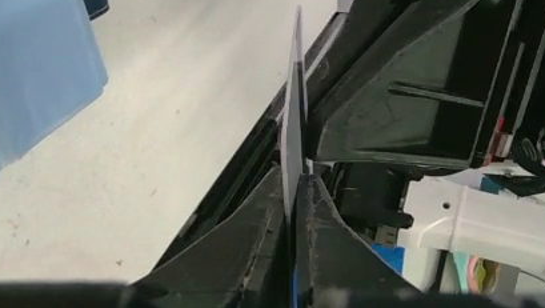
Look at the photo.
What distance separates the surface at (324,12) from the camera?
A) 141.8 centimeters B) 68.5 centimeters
B)
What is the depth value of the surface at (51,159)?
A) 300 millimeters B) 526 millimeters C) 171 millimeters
A)
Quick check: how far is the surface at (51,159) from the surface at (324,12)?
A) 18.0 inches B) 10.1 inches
A)
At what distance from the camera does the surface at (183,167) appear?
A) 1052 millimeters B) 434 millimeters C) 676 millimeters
B)
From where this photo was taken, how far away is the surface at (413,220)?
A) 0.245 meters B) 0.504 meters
B)
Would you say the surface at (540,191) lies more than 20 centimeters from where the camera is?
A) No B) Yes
B)
